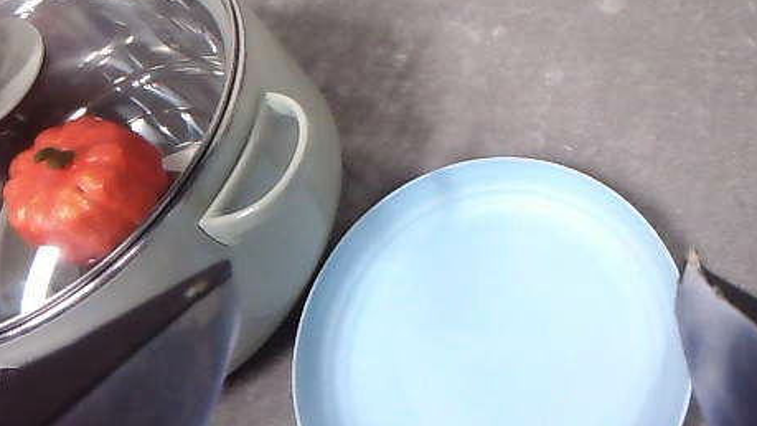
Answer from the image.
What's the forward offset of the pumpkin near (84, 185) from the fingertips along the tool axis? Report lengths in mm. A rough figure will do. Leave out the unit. 228
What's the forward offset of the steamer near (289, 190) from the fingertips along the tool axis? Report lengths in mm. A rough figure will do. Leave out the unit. 179
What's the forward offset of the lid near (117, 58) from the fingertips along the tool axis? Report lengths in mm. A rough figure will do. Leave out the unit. 327
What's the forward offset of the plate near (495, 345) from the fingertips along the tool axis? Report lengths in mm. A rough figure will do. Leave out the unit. 201
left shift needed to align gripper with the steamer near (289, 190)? yes
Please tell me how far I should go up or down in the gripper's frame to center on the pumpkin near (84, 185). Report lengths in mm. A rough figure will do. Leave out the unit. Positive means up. -87
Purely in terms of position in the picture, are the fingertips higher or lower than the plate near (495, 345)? higher
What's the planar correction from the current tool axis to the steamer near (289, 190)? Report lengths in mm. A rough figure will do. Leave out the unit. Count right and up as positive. [-73, -67]
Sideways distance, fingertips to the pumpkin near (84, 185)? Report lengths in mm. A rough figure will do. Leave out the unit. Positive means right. -188
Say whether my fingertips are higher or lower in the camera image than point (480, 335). higher
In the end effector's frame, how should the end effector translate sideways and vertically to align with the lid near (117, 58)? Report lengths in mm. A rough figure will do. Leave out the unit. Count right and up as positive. [-207, -48]
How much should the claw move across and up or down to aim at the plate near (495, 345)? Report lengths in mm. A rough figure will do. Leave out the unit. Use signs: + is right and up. [+20, -166]
